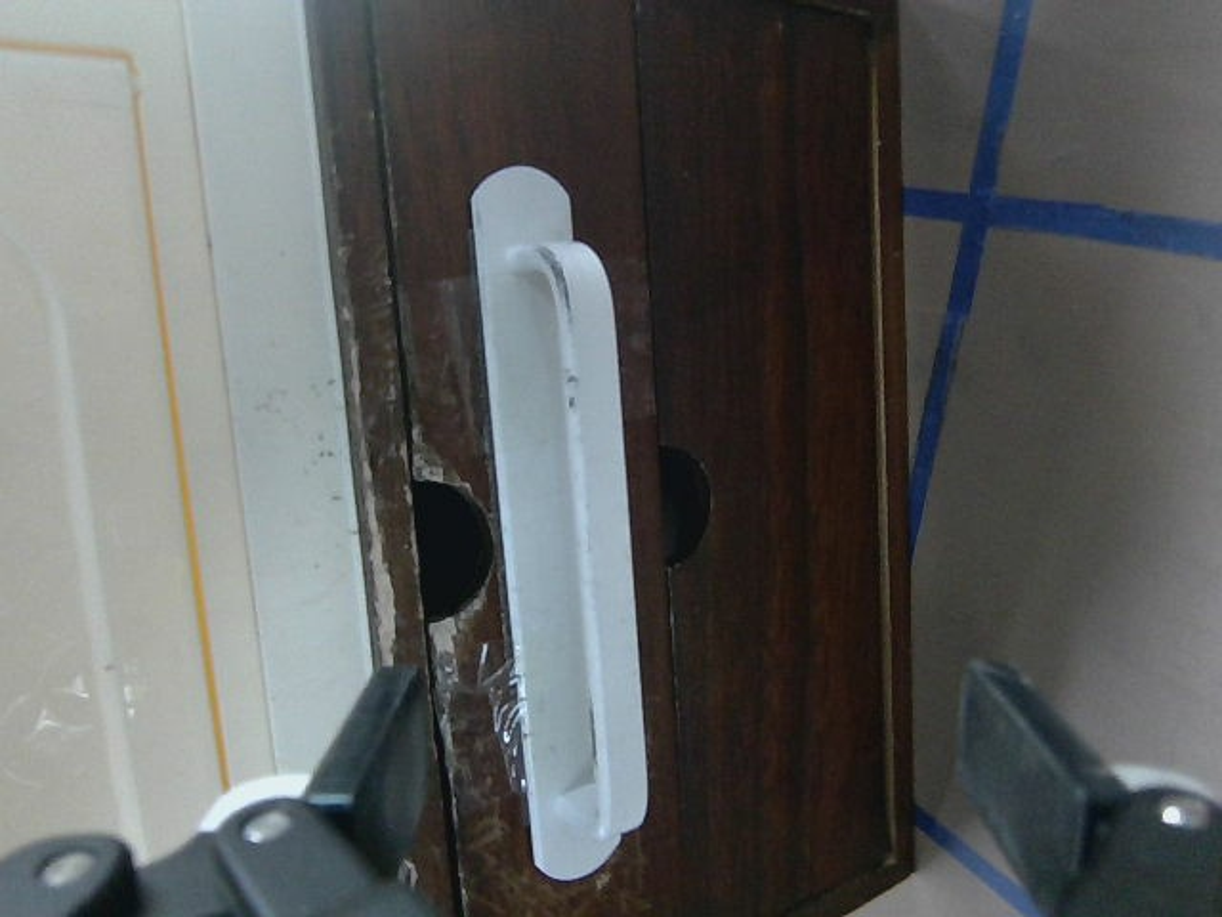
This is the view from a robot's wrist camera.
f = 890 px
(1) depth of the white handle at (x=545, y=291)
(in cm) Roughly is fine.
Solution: 24 centimeters
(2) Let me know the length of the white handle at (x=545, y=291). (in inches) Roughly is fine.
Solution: 8 inches
